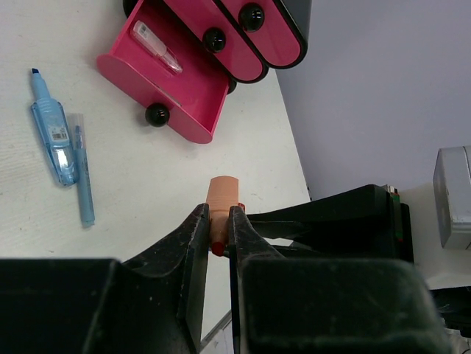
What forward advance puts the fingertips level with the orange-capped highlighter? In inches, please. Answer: 1.0 inches
